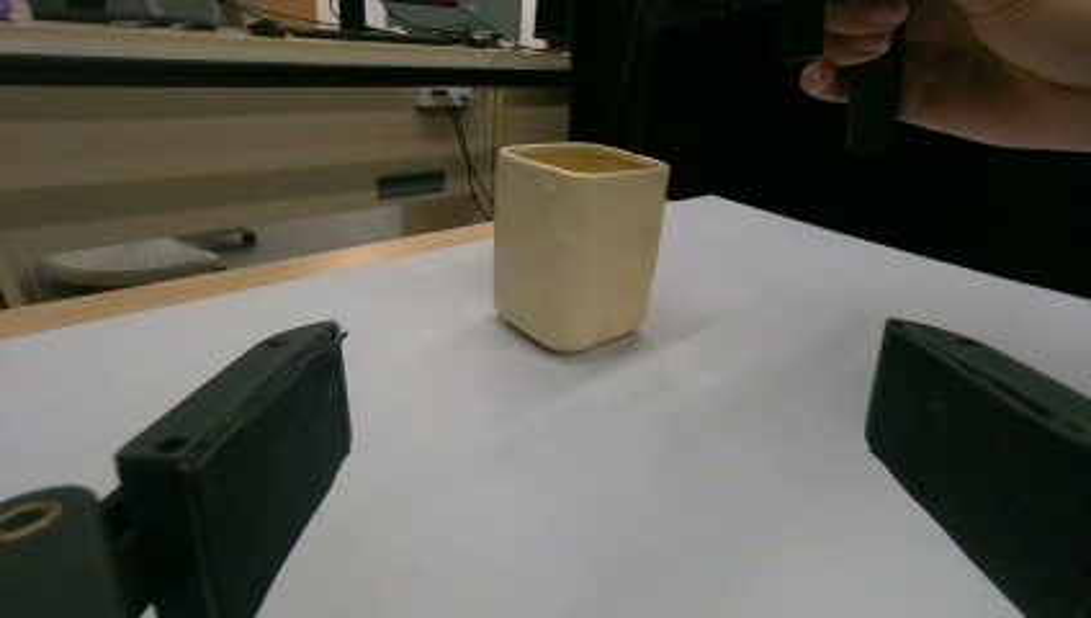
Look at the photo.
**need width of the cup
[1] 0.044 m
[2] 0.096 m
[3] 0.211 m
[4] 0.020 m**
[2] 0.096 m

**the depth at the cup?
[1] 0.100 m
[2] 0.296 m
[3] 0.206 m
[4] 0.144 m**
[2] 0.296 m

